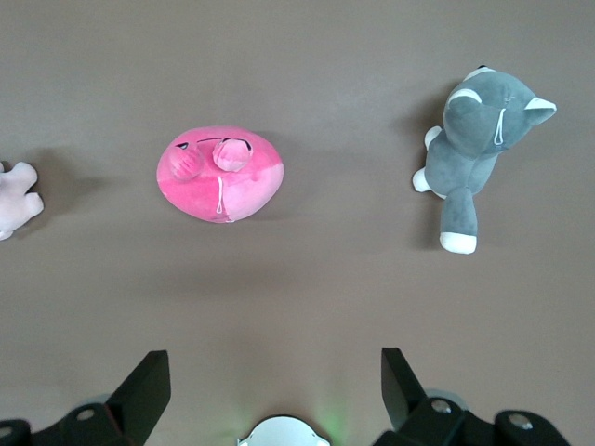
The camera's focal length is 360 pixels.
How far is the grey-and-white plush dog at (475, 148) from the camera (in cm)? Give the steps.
Real span ≈ 20.2 cm
Edges: (441, 207), (517, 78)
Apparent span = √((517 − 441)² + (207 − 78)²) = 150 px
Depth = focal length × real span ÷ apparent span = 360 × 20.2 ÷ 150 = 48.5 cm
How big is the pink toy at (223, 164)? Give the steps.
Real span ≈ 14.9 cm
Edges: (201, 219), (238, 128)
Apparent span = √((238 − 201)² + (219 − 128)²) = 98 px
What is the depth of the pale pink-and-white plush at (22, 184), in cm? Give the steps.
Real span ≈ 10.9 cm
Edges: (22, 162), (22, 225)
Apparent span = 225 − 162 = 63 px
Depth = focal length × real span ÷ apparent span = 360 × 10.9 ÷ 63 = 62.3 cm
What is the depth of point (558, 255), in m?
0.650
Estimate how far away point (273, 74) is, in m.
0.602
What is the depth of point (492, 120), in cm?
46.6
